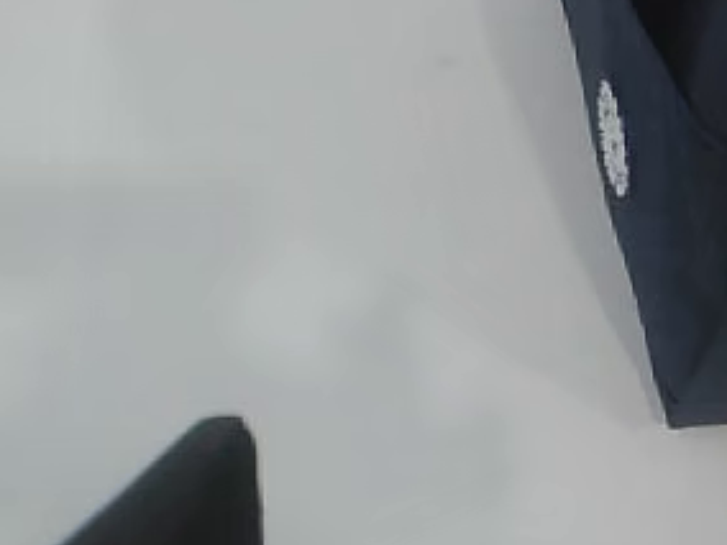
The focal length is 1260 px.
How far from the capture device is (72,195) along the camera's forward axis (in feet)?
1.423

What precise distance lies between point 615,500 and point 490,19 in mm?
189

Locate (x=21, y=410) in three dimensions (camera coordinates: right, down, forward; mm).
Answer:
(-100, 40, 393)

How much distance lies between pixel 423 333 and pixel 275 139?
0.308ft

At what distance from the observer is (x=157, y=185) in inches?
17.04

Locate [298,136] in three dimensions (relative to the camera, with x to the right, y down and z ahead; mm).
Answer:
(-22, -47, 437)

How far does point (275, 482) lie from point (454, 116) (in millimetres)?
142

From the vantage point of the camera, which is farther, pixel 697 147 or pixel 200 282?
pixel 200 282

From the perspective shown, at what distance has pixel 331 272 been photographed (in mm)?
407

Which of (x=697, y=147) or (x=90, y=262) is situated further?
(x=90, y=262)

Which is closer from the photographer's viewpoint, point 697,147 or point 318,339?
point 697,147

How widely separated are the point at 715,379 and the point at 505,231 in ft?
0.325

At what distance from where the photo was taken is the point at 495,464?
0.366 meters

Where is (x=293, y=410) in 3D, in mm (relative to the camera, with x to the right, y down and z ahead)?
(-20, 41, 383)

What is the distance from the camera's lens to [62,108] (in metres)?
0.455

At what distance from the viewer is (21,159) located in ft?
1.456

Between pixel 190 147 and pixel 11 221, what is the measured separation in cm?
6.2

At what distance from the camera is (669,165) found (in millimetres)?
300

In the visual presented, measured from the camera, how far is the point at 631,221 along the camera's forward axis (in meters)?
0.345

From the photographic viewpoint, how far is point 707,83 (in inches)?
10.64

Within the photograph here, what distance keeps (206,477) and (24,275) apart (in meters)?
0.329
